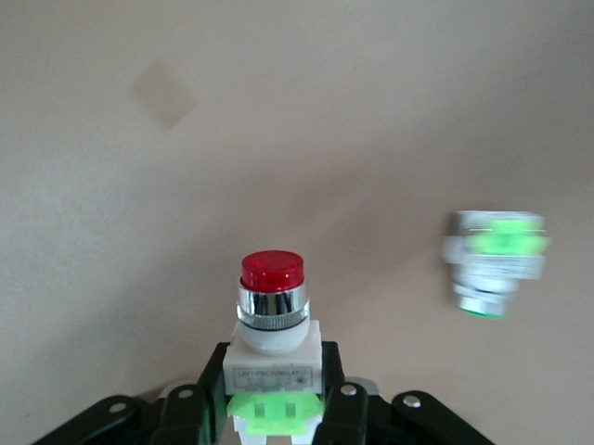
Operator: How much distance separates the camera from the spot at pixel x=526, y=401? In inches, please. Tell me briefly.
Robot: The spot at pixel x=526, y=401 sits 10.4 inches from the camera.
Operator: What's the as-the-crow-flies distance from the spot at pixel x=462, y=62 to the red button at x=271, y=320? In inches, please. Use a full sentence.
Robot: The distance separating the spot at pixel x=462, y=62 and the red button at x=271, y=320 is roughly 6.4 inches.
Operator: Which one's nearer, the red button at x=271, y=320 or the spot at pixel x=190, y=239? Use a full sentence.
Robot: Of the red button at x=271, y=320 and the spot at pixel x=190, y=239, the camera is closer to the red button at x=271, y=320.
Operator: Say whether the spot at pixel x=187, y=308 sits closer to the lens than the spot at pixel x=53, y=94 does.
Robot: Nope.
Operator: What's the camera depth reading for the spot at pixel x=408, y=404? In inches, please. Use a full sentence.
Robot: The camera is separated from the spot at pixel x=408, y=404 by 4.2 inches.
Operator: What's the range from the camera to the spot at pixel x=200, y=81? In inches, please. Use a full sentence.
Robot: The scene depth at the spot at pixel x=200, y=81 is 7.3 inches.
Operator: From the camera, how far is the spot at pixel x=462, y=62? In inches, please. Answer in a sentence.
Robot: The distance between the camera and the spot at pixel x=462, y=62 comes out to 7.3 inches.
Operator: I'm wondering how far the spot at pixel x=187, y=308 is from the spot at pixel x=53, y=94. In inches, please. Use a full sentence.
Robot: As the crow flies, the spot at pixel x=53, y=94 to the spot at pixel x=187, y=308 is 5.5 inches.
